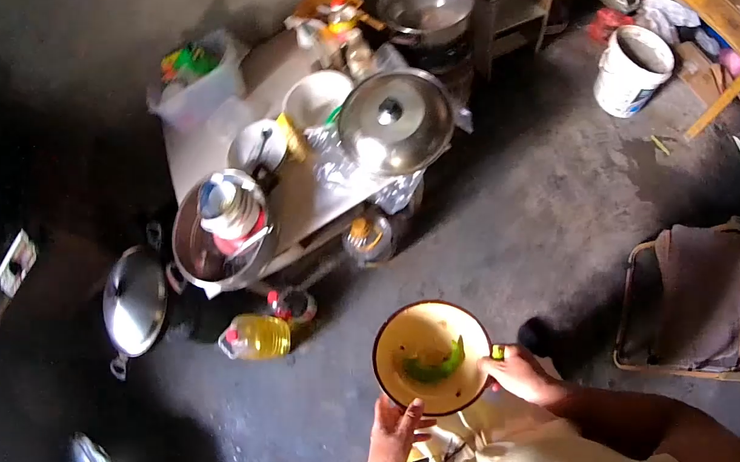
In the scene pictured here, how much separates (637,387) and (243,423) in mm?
1589

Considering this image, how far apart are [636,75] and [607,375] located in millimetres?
1279

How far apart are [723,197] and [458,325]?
1.818 metres

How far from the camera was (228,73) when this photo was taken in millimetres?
1066

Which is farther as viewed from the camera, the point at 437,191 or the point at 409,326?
the point at 437,191

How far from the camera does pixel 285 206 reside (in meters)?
1.051

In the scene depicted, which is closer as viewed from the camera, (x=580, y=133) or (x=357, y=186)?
(x=357, y=186)

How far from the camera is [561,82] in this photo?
1.535 metres

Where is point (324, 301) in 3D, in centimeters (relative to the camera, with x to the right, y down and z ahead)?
(-18.0, 27.2, 142.7)

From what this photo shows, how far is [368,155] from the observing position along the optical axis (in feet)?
3.125

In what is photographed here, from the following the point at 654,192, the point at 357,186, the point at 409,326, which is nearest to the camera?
the point at 409,326

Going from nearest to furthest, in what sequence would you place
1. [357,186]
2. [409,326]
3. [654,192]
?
1. [409,326]
2. [357,186]
3. [654,192]

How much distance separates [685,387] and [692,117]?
142.3 cm

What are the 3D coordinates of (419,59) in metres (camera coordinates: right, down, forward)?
(0.175, -0.656, 1.307)

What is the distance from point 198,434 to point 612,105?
2.460m

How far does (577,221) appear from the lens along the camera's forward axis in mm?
1364

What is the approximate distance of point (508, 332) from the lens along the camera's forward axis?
4.200 feet

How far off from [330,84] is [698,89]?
1.718 metres

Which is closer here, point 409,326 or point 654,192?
point 409,326

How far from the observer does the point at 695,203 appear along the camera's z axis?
1292 mm

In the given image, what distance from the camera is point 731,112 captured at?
1.285 m

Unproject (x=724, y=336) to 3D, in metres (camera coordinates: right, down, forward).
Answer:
(1.202, 0.408, 0.811)

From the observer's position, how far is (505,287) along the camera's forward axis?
1.353 m
